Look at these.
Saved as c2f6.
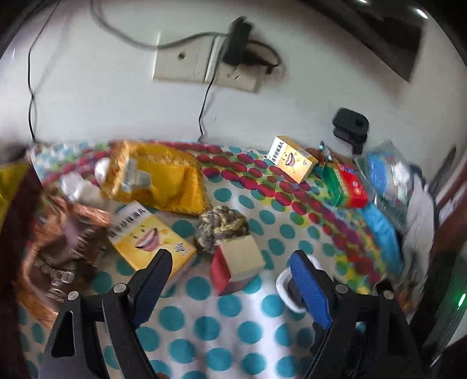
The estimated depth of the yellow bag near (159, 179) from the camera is 192mm.
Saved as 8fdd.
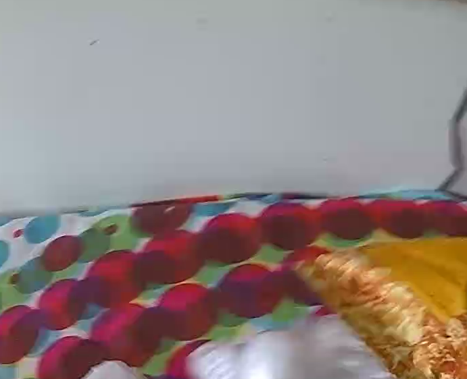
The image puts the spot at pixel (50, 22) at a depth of 169mm.
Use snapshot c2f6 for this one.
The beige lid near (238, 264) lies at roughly 118mm from the camera.
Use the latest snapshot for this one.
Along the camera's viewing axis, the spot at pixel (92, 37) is 175mm out.
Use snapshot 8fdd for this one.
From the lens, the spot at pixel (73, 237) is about 218mm away.
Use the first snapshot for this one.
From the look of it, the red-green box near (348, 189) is 296mm from the camera.
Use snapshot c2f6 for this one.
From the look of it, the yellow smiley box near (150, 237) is 146mm from the camera.
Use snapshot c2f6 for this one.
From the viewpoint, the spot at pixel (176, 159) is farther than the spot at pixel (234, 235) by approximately 59mm.
